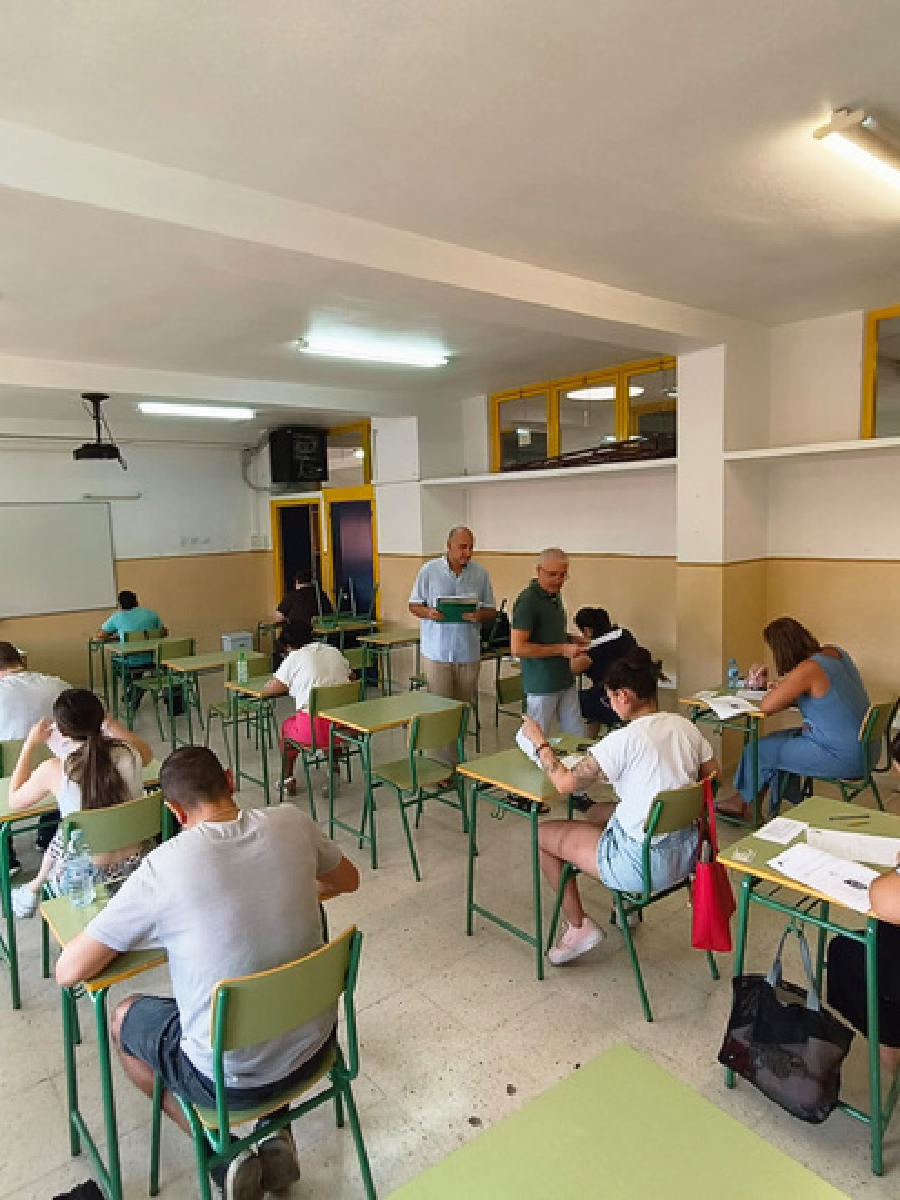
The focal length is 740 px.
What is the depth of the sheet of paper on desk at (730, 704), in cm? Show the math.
Edge pixels: (703, 704), (760, 710)
True size ≈ 29.1 cm
Size in the image = sqrt((760 - 703)^2 + (710 - 704)^2) = 57 px
Distance = focal length * true size / size in the image = 740 * 29.1 / 57 = 377.8 cm
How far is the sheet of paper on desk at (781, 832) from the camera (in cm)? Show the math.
Edge pixels: (755, 836), (808, 827)
True size ≈ 17.3 cm
Size in the image = sqrt((808 - 755)^2 + (836 - 827)^2) = 54 px
Distance = focal length * true size / size in the image = 740 * 17.3 / 54 = 237.1 cm
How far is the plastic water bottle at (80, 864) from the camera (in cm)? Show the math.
Edge pixels: (80, 829), (80, 908)
True size ≈ 23.1 cm
Size in the image = 908 - 829 = 79 px
Distance = focal length * true size / size in the image = 740 * 23.1 / 79 = 216.4 cm
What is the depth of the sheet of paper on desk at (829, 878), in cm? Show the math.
Edge pixels: (767, 861), (870, 902)
True size ≈ 31.0 cm
Size in the image = sqrt((870 - 767)^2 + (902 - 861)^2) = 111 px
Distance = focal length * true size / size in the image = 740 * 31.0 / 111 = 206.7 cm
